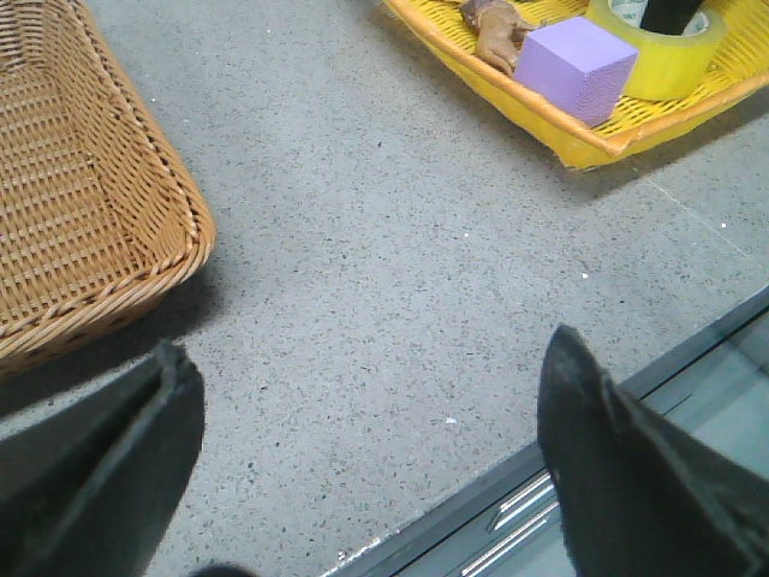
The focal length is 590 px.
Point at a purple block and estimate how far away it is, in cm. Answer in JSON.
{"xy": [578, 65], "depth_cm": 40.4}
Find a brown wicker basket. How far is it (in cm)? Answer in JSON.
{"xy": [108, 225], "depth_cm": 37.0}
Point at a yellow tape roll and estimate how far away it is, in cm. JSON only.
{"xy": [671, 65], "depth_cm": 46.6}
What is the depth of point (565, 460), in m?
0.098
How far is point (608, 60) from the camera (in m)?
0.413
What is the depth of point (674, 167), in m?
0.452
